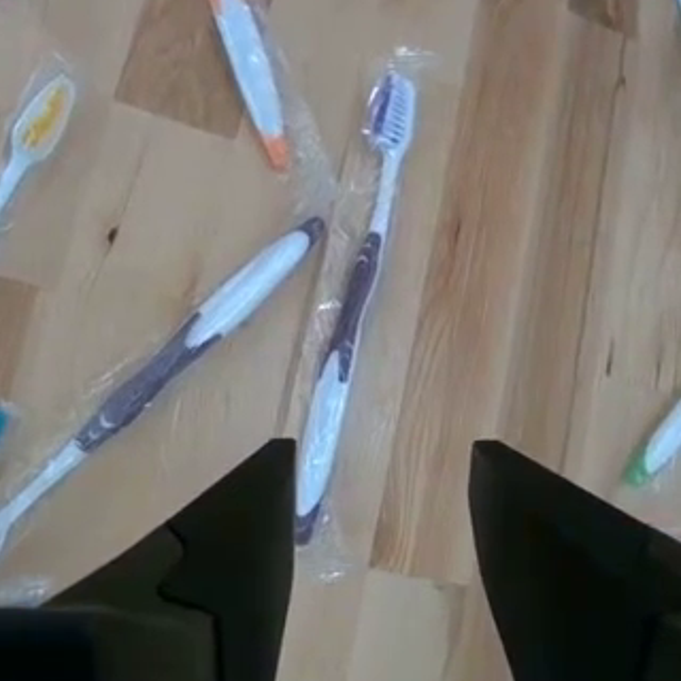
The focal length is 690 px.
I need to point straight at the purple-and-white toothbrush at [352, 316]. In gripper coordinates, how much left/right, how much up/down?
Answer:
2 mm to the right and 25 mm down
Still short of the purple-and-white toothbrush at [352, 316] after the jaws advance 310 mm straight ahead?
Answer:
No
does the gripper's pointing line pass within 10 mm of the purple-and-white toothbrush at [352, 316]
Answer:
No
